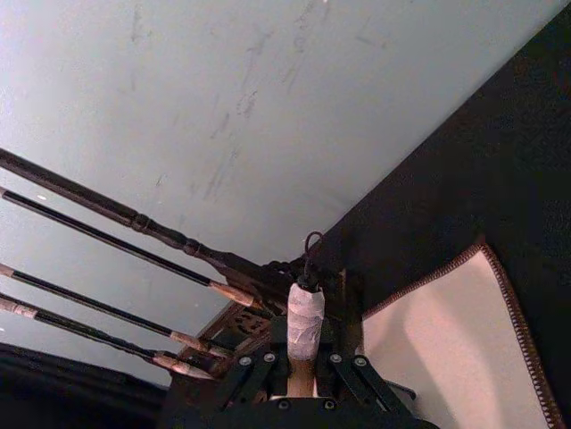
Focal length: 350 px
Q: Which one is deeper in the image, the surface at x=410, y=238 or the surface at x=210, y=111?
A: the surface at x=210, y=111
Q: Say whether the surface at x=395, y=88 is located less than 200mm from the camera that shot this.
A: no
Q: So how far away from us is the surface at x=226, y=258 in this picture? No need to be exact.
A: 273mm
Q: Estimate how far from the lens the surface at x=238, y=208 is. No need to be exact.
A: 470mm
Q: please estimate depth for the surface at x=218, y=342
No need to be exact.
A: 378mm
